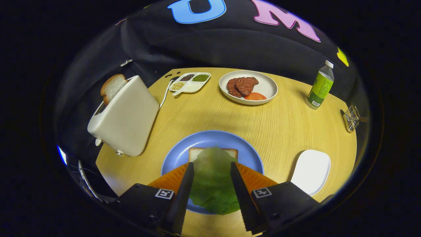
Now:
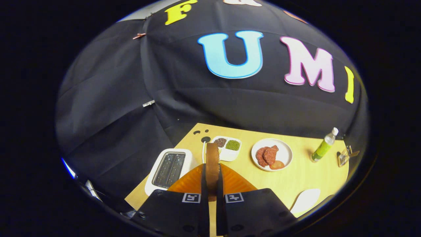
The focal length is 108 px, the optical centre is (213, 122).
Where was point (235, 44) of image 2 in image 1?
out of view
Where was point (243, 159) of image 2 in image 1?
[210, 90]
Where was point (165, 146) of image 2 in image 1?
hidden
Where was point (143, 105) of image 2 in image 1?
[121, 65]
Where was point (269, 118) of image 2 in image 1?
[246, 54]
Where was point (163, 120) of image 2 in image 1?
[142, 76]
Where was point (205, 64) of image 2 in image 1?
[173, 18]
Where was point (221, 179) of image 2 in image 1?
on the gripper
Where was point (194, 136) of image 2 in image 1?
[164, 79]
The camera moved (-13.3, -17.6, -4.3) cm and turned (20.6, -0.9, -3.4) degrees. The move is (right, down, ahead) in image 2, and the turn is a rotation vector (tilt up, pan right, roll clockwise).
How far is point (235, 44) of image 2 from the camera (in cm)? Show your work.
Same point in image 1: out of view, so can't triangulate
Estimated depth ≈ 37.9 cm
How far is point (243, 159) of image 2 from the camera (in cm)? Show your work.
Same point in image 1: (210, 90)
Lens distortion: too large to triangulate
Estimated depth ≈ 43.9 cm
